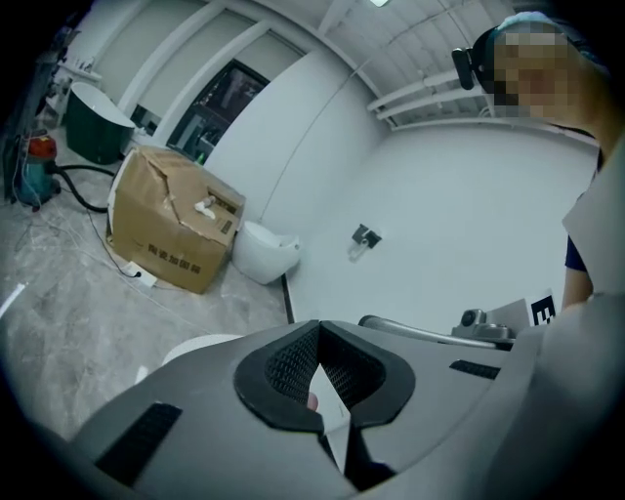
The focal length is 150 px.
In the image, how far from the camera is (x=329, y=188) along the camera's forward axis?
190.0 cm

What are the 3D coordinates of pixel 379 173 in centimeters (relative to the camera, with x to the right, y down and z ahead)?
(67.8, -83.2, 146.0)

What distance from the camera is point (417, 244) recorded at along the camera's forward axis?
78.7 cm

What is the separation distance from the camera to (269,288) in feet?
4.985

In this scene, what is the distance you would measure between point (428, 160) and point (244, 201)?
1844mm

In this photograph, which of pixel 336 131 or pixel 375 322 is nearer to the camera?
pixel 375 322

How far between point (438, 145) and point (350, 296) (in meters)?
1.582

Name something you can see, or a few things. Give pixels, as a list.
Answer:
- toilet (195, 348)

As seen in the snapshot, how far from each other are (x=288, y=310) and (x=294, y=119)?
213.5 centimetres

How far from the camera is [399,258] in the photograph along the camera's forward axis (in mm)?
838

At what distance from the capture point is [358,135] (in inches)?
66.23

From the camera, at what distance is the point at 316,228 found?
6.135 feet

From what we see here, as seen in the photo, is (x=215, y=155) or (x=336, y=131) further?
(x=336, y=131)

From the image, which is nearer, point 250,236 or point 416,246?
point 416,246

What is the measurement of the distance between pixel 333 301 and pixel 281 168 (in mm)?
1585

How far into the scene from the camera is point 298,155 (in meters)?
1.623

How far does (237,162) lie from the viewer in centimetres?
146.1

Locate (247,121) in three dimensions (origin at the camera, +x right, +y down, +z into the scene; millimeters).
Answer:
(-798, -1450, 1281)
